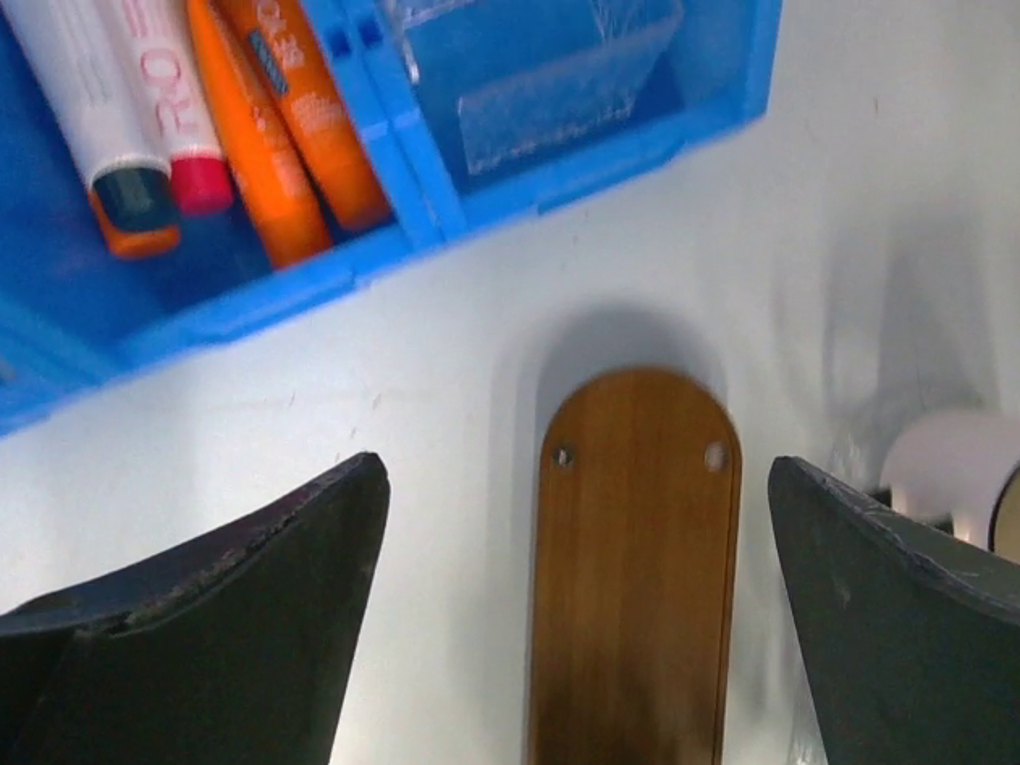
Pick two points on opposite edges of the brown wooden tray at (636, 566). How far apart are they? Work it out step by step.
Actual span ≈ 10.2 cm
Opposite edges: (533, 568), (734, 576)
Span in pixels = √((734 − 533)² + (576 − 568)²) = 201 px
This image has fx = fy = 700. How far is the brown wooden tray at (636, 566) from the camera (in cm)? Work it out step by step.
Distance = focal length × actual span / span in pixels = 700 × 10.2 / 201 = 35.5 cm
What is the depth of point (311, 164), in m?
0.314
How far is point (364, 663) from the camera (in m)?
0.360
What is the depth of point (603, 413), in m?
0.338
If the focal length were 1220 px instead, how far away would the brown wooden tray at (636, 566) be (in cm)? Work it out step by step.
Distance = focal length × actual span / span in pixels = 1220 × 10.2 / 201 = 61.9 cm
